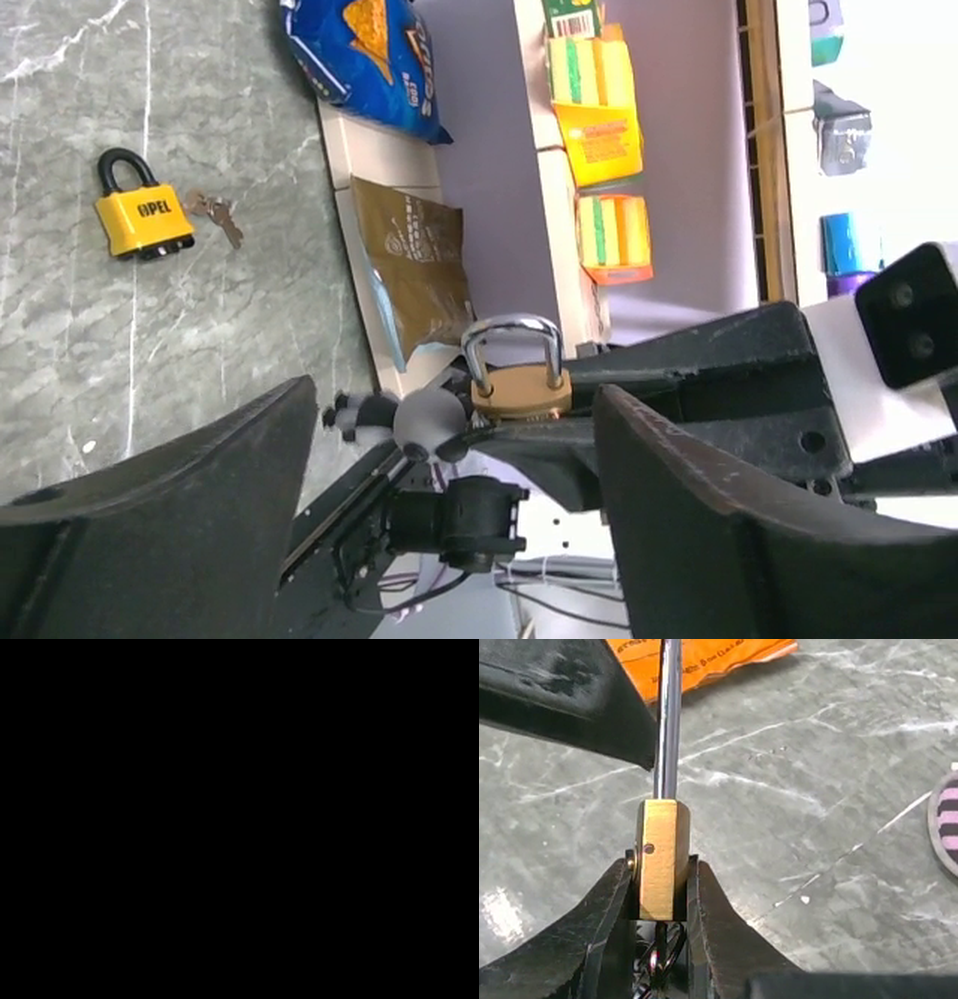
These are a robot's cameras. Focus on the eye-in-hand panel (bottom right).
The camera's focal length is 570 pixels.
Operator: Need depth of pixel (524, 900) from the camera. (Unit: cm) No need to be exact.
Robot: 43 cm
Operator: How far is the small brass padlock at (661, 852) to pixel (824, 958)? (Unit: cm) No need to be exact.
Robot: 30 cm
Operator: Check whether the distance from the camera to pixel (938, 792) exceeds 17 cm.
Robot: yes
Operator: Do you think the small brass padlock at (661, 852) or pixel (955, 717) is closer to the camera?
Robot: the small brass padlock at (661, 852)
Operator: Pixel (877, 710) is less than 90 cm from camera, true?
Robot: yes
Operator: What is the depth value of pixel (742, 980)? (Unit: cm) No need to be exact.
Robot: 7 cm
